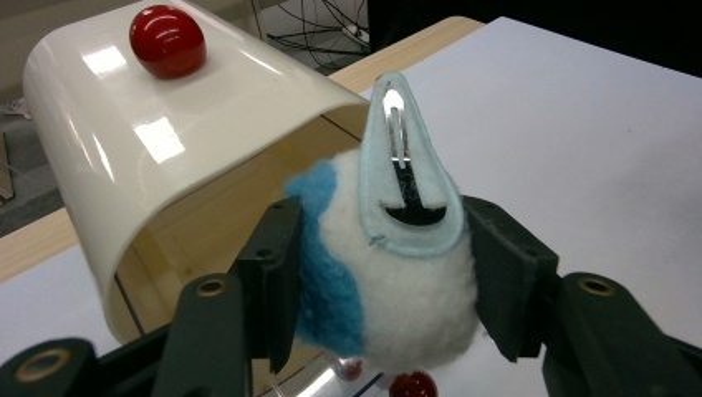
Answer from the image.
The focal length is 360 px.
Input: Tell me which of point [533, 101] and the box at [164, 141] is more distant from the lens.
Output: Point [533, 101]
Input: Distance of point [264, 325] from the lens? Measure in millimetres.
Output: 69 mm
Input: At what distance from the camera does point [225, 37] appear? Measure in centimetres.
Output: 15.6 cm
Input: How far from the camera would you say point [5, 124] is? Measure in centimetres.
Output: 173.9 cm
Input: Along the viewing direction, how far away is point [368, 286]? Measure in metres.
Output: 0.076 m
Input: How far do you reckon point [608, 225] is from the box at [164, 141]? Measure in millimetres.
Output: 372 mm
